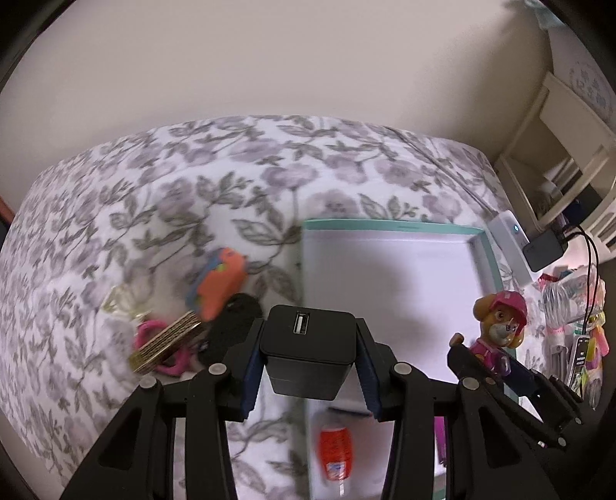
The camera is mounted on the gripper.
* **lens-to-pixel 202,324 distance:** 19 centimeters
* **pixel 296,335 depth value:** 10 centimeters
* **camera proximity pixel 376,364 vs pixel 474,274:** pixel 376,364
* **pixel 457,141/pixel 405,205 closer to camera:** pixel 405,205
* **pixel 427,269 observed depth:** 24 centimeters
* **pixel 474,274 → pixel 296,335 length:** 25 centimeters
